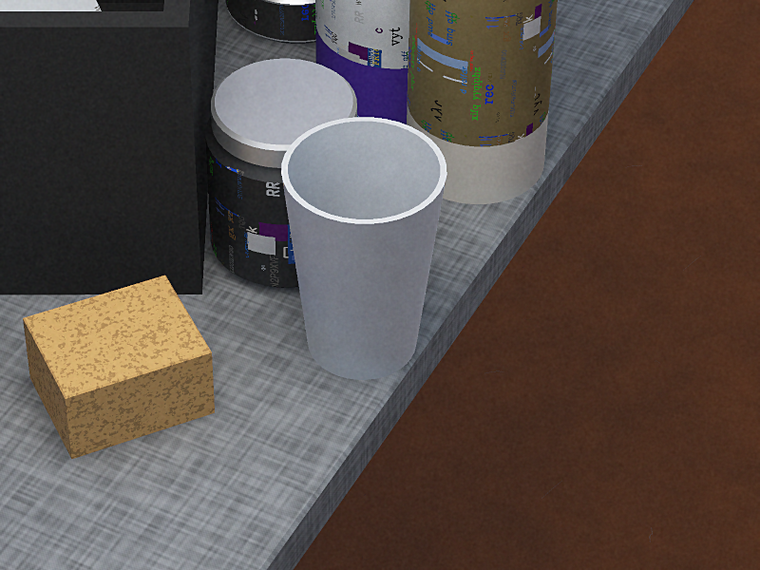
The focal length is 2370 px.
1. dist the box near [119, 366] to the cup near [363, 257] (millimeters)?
About 126 mm, straight-line.
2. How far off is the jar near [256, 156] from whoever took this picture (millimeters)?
Its depth is about 1157 mm.
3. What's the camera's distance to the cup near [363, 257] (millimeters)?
Estimated at 1102 mm.
